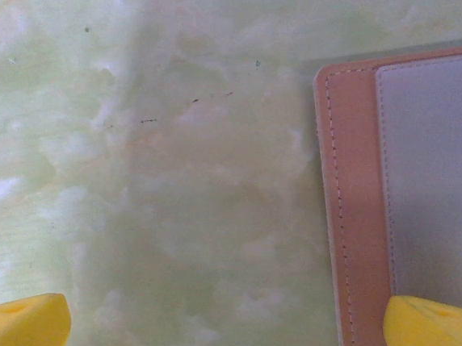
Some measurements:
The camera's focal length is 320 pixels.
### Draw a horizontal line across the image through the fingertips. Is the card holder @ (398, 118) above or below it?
The card holder @ (398, 118) appears above the fingertips in the image.

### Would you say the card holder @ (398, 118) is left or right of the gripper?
The answer is right.

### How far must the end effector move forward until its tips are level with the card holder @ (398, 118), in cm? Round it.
Roughly 3 centimeters ahead of the tips.

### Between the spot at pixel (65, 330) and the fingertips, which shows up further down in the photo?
In the photo, the spot at pixel (65, 330) appears further down.

